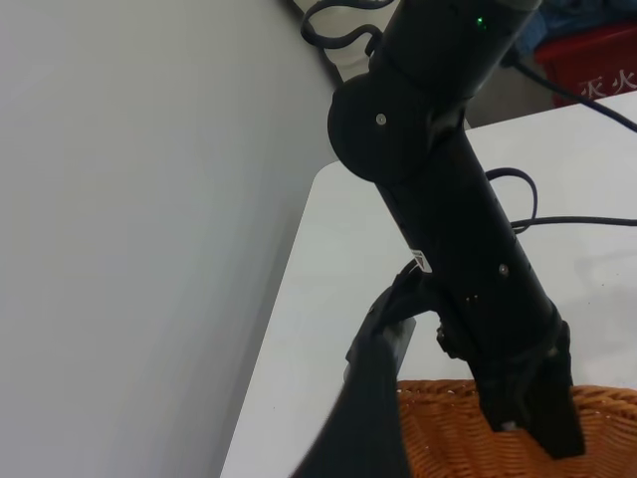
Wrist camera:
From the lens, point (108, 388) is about 0.572 m away.
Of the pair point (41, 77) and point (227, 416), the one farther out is point (227, 416).
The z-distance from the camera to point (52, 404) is 0.524 m.
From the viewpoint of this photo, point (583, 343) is 0.562 m away.
